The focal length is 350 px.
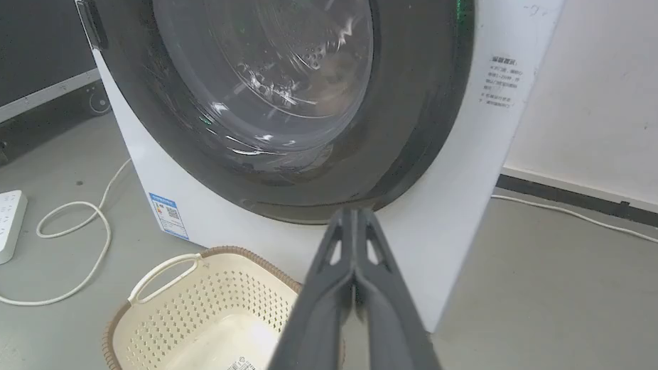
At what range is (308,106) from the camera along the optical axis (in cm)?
49.1

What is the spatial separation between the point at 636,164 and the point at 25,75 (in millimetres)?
1636

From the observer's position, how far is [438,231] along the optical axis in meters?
0.457

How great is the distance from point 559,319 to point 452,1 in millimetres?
656

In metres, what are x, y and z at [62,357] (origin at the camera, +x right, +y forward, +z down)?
(-0.456, 0.589, 0.296)

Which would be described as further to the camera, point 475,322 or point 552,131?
point 552,131

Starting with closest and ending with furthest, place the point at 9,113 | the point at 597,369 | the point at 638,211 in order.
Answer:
the point at 597,369, the point at 638,211, the point at 9,113

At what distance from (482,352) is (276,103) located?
0.552 meters

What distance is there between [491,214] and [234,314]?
0.665 metres

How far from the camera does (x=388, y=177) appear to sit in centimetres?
38.6

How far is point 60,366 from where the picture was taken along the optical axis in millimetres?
577

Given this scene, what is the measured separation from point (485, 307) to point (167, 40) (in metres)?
0.714

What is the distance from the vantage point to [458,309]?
66.5cm

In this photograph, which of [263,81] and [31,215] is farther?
[31,215]

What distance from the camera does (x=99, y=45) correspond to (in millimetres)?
484

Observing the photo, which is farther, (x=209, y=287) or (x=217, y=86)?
(x=209, y=287)

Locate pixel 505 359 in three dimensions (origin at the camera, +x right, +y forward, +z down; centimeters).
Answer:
(31.2, 58.3, 30.9)

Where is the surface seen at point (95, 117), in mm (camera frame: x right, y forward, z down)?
(-854, 1312, -247)

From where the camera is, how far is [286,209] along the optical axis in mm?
494

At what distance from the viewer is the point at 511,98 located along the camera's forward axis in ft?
1.080

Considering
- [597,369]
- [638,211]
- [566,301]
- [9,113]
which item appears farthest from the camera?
[9,113]

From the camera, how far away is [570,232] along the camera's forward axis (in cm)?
83.0

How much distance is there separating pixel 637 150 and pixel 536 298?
443mm
